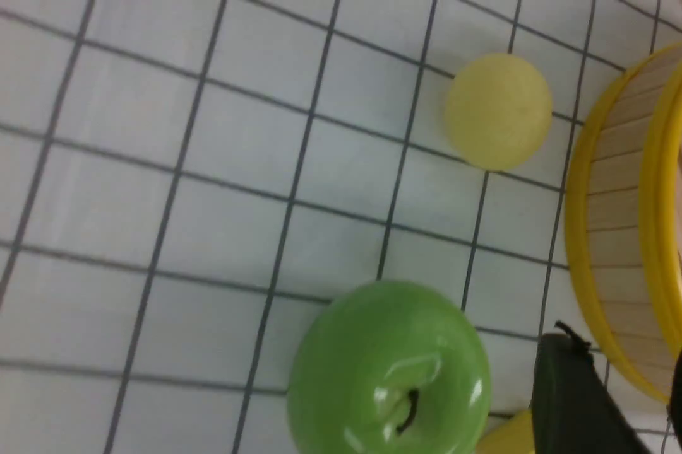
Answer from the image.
<question>How about the yellow bun at (496, 112), does it exceed 3.6 cm across?</question>
<answer>Yes.</answer>
<question>Quick one: depth of the steamer basket at (657, 189)? (in cm) Leave out the unit.</question>
<answer>25.7</answer>
<question>Report the point-to-point distance between the green apple at (388, 372) and the yellow bun at (496, 112). (in cm) Leave out the unit.</question>
<answer>14.1</answer>
<question>Which is closer to where the photo was taken from, the yellow bun at (496, 112) or the green apple at (388, 372)?</question>
<answer>green apple</answer>
